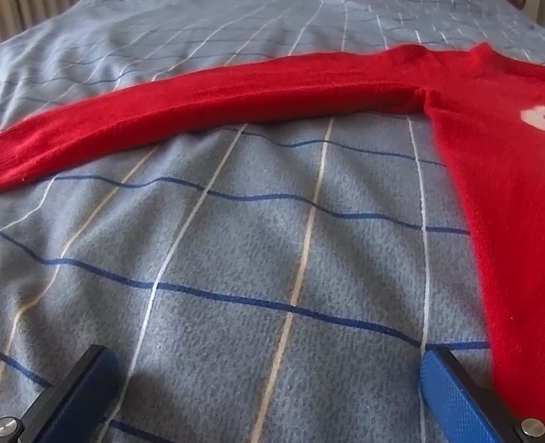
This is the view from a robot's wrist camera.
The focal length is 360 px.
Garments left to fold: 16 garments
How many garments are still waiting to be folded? There are 16 garments left to fold.
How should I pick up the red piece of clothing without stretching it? Gently, supporting the body and sleeve together
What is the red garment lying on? It is lying on a grey-blue fabric cover, which looks like bedding.
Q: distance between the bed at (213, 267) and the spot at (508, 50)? roughly 54.5 cm
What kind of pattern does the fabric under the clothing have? Crossing lines, like a loose check
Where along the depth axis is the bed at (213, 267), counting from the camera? roughly 12.8 cm
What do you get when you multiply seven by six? Forty-two
